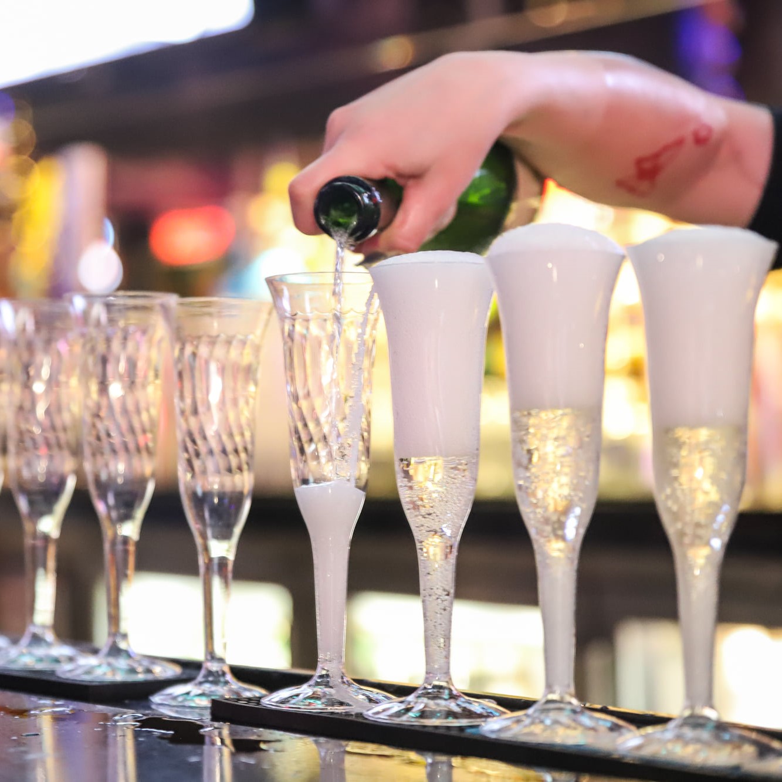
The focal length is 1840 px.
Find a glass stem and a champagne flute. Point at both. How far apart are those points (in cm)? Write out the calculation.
Glass stem: at (697, 627), depth ~ 66.0 cm
Champagne flute: at (555, 443), depth ~ 68.4 cm
Offset in the image plane ~ 8.2 cm
Depth offset = 68.4 - 66.0 = 2.4 cm
Distance = sqrt(offset in the image plane**2 + depth offset**2) = sqrt(8.2**2 + 2.4**2) = 8.5 cm
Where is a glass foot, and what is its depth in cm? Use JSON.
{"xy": [560, 725], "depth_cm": 68.0}
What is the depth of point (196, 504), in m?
0.84
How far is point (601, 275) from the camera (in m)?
0.68
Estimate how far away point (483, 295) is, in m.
0.73
